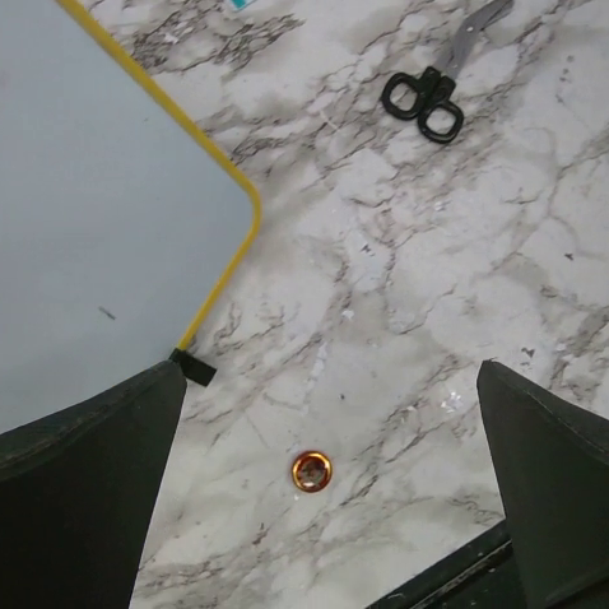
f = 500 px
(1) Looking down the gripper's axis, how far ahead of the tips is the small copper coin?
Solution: About 4.6 cm.
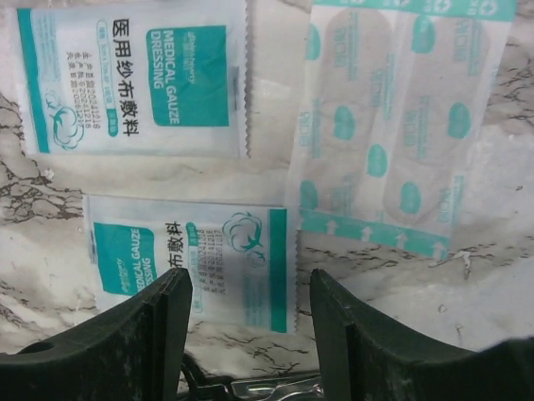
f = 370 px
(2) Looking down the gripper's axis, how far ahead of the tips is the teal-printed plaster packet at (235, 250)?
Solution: About 1.6 cm.
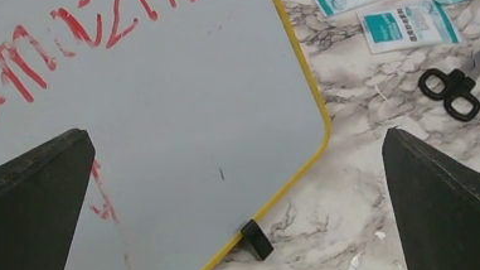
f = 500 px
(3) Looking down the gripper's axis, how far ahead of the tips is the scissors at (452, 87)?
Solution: About 21.8 cm.
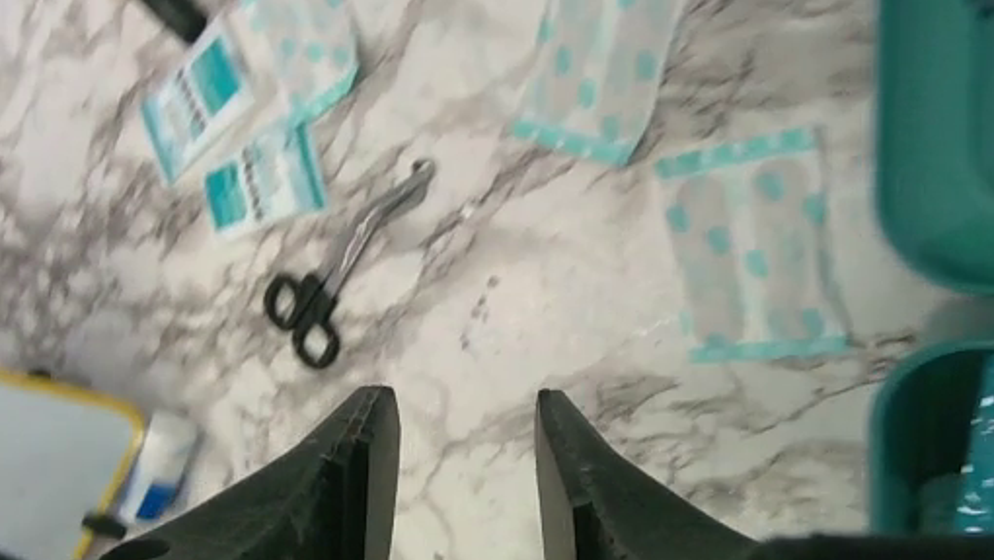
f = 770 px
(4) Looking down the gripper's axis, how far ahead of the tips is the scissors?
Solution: About 20.2 cm.
